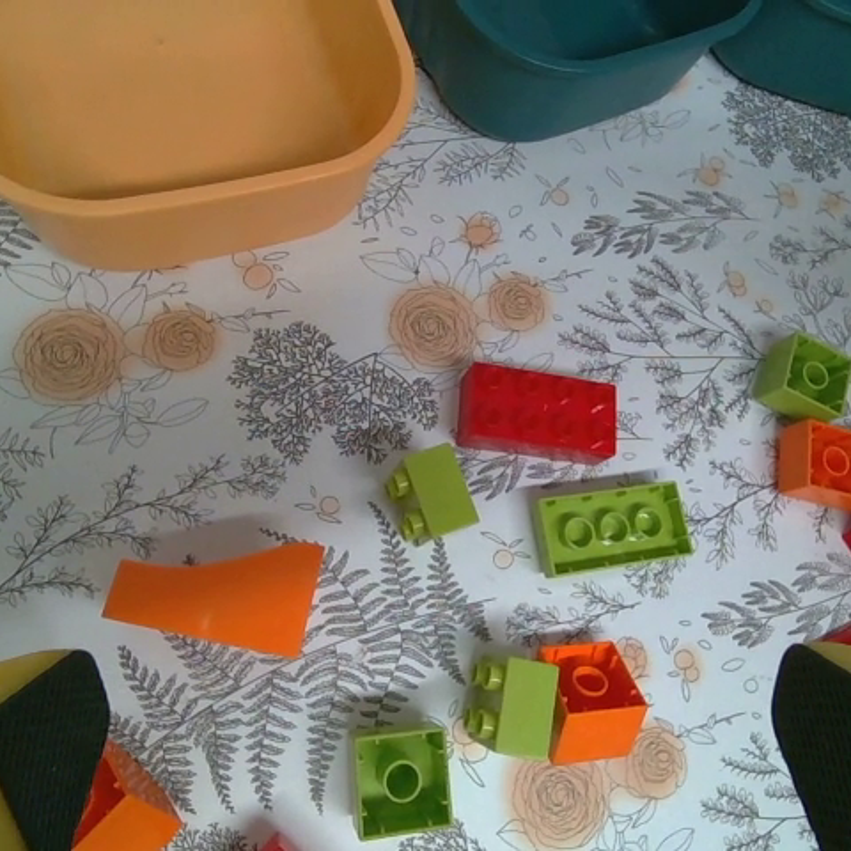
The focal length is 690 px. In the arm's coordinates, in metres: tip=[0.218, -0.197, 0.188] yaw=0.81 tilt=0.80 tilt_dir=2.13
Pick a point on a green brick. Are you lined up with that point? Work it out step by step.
Green brick: pixel (401, 777)
Where the gripper would land, going straight down: (322, 663)
Offset right in the picture ≈ 0.026 m
Offset up in the picture ≈ -0.037 m
Picture right, in the arm's axes = (cos(yaw), sin(yaw)) = (cos(0.81), sin(0.81)) = (0.689, 0.724)
Picture up, in the arm's axes = (-sin(yaw), cos(yaw)) = (-0.724, 0.689)
Move = offset right × picture right + offset up × picture up = 0.026 × (0.689, 0.724) + (-0.037) × (-0.724, 0.689) = (0.045, -0.007) m
Target = tip + move = (0.218, -0.197) + (0.045, -0.007) = (0.263, -0.204) m
Distance to move = √(0.045² + (-0.007)²) = 0.046 m
Lined up (within 0.02 m)? 0.046 ≥ 0.02, so no
